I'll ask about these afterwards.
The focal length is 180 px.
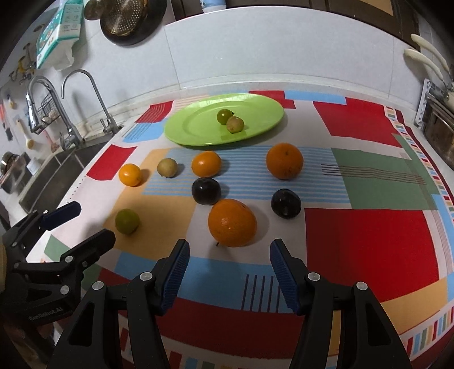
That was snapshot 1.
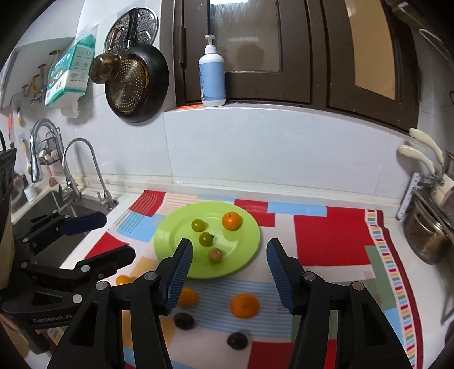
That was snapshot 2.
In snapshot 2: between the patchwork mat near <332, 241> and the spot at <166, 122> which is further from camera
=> the spot at <166, 122>
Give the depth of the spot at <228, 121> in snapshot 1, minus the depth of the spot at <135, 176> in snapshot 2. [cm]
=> -26.6 centimetres
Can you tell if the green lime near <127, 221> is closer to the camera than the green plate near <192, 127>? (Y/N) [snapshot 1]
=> Y
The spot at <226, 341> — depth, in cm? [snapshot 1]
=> 9.6 centimetres
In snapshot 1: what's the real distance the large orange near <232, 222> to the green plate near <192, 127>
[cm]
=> 23.5 centimetres
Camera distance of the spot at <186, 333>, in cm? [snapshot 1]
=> 10.2 centimetres
